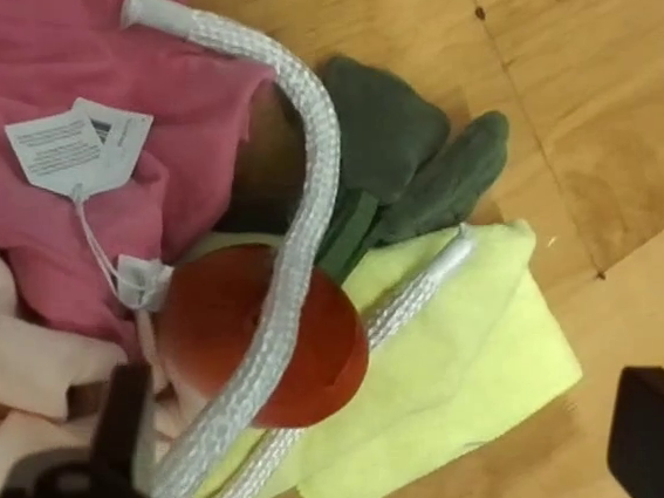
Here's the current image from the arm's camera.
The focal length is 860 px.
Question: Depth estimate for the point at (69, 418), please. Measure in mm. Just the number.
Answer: 294

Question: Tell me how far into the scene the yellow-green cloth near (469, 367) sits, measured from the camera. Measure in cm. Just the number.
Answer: 38.6

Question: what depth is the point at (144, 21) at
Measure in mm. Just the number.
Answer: 349

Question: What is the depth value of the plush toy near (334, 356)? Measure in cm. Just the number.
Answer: 31.2

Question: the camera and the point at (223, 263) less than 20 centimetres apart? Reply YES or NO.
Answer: NO.

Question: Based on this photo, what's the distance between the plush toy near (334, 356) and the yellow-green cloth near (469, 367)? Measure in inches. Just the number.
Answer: 3.8

